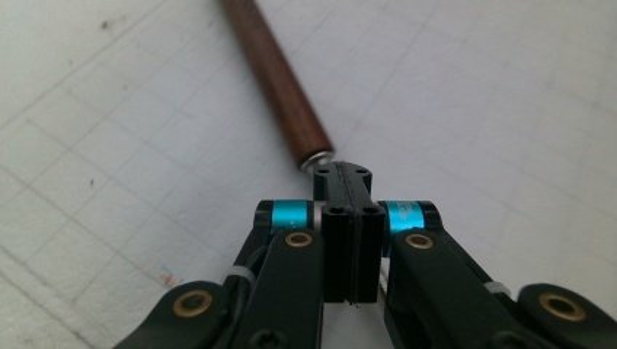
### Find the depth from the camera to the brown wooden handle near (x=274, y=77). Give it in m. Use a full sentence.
Measured from the camera, the brown wooden handle near (x=274, y=77) is 0.137 m away.

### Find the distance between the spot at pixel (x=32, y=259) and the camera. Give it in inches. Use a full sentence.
The estimated depth of the spot at pixel (x=32, y=259) from the camera is 4.3 in.

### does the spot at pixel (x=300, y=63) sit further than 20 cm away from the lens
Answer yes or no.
no

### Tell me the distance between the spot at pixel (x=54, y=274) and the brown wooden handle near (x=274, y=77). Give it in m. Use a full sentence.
The real-world distance between the spot at pixel (x=54, y=274) and the brown wooden handle near (x=274, y=77) is approximately 0.110 m.

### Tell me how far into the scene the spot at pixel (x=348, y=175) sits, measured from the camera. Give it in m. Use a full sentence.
The camera sees the spot at pixel (x=348, y=175) at a depth of 0.092 m.

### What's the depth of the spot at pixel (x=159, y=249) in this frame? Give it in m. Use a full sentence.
The distance from the camera to the spot at pixel (x=159, y=249) is 0.114 m.

